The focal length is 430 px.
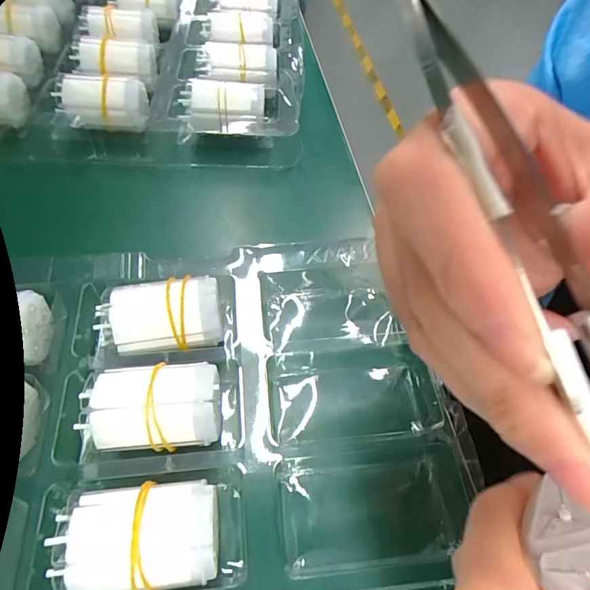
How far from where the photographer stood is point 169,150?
33.3 centimetres

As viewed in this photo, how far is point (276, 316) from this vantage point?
0.267m

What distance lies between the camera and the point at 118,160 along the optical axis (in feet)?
1.066

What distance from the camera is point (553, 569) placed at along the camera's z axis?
0.286 feet

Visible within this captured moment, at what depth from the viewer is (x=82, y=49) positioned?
336mm

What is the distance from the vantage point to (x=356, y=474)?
0.217 m

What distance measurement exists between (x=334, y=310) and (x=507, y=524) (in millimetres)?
180

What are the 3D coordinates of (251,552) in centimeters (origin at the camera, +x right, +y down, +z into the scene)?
(-2.0, 11.8, 19.8)

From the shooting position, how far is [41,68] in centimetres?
36.5

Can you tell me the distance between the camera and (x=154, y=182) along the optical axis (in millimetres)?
318

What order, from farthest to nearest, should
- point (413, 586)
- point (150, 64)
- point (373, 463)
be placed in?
point (150, 64)
point (373, 463)
point (413, 586)

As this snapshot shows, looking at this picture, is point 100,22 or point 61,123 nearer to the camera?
point 61,123

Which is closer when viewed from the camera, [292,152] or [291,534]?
[291,534]

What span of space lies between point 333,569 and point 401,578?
3.1 cm

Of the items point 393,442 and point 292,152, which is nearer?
point 393,442

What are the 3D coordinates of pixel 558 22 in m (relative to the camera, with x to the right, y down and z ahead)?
(0.158, -0.163, 0.258)

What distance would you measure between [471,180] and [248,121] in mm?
273

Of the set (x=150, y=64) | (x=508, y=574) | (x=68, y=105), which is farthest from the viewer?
(x=150, y=64)

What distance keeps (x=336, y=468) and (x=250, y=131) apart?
0.242 m

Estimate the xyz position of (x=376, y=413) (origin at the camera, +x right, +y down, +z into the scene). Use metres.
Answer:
(0.045, 0.066, 0.239)

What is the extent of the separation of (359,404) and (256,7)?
0.366 m

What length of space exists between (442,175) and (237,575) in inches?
7.55

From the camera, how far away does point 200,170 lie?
12.89 inches
